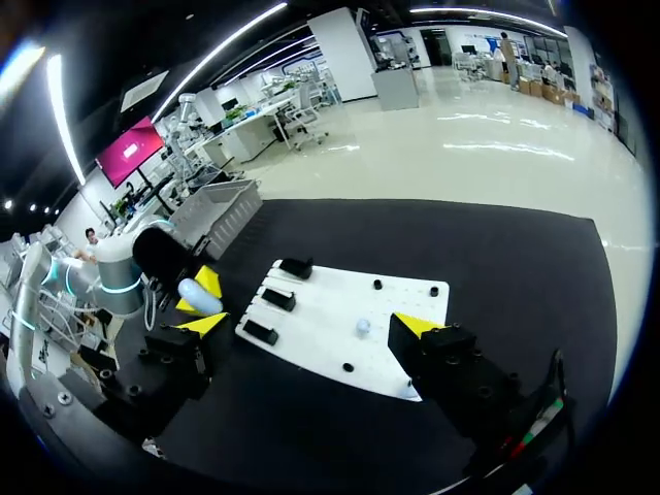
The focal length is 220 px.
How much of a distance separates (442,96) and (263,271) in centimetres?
464.1

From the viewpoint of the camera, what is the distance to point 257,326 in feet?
0.96

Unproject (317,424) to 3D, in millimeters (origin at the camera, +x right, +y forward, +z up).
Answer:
(-1, 190, -217)

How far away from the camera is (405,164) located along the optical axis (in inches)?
72.66

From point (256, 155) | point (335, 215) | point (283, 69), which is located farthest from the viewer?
point (283, 69)

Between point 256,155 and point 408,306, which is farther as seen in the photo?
point 256,155

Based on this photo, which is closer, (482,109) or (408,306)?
(408,306)

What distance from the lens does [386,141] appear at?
231.2cm

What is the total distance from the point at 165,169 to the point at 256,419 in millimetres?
5158

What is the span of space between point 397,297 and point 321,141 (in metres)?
3.14

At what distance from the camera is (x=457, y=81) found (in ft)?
11.37

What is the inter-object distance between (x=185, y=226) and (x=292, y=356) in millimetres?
631

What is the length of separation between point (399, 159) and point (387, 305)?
6.662ft

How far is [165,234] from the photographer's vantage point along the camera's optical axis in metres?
0.26

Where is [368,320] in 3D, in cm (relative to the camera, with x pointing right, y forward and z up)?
(6.6, 26.4, -10.3)

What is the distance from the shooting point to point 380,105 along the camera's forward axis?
11.615 feet

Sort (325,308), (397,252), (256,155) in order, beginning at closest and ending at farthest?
(325,308) → (397,252) → (256,155)

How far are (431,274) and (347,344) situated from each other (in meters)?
0.15

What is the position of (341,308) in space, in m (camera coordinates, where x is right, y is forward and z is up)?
(0.033, 0.291, -0.094)

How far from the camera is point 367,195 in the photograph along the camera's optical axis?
1716 millimetres

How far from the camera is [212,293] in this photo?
220mm

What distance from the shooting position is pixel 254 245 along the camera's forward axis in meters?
0.47
